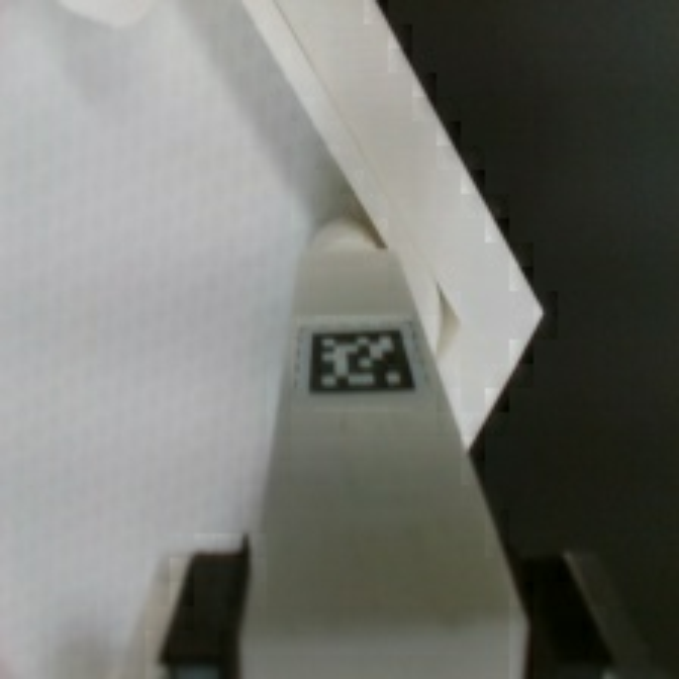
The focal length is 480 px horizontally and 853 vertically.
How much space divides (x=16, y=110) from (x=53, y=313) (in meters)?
0.040

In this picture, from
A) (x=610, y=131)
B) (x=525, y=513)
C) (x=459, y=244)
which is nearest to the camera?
(x=459, y=244)

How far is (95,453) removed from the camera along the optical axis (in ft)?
0.596

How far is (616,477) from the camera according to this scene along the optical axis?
19.9 centimetres

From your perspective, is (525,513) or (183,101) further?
(525,513)

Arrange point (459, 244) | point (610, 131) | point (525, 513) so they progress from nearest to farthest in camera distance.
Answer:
point (459, 244), point (610, 131), point (525, 513)

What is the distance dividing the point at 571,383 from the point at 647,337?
0.103 ft

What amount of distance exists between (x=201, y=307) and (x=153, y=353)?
0.021 metres

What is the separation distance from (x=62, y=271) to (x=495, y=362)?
0.152 m

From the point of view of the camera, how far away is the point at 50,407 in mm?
178

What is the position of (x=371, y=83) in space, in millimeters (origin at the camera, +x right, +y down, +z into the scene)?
(8, -42, 143)

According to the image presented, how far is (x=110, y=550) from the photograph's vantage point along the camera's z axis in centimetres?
18.8

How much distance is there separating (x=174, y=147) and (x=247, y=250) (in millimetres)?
31

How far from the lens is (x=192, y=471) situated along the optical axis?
18.5 centimetres

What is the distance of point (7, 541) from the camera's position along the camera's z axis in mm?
185

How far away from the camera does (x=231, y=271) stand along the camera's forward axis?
17.5 centimetres

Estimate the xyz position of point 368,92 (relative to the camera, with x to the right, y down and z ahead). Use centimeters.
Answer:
(0.7, -4.1, 14.3)

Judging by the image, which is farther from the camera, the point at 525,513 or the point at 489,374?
the point at 525,513

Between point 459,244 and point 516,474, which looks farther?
point 516,474

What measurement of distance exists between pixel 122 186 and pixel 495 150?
5.26 inches

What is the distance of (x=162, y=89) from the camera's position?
6.46 inches

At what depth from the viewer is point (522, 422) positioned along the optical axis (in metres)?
0.193

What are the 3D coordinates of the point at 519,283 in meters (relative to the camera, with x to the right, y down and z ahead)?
(0.057, -0.009, 0.155)
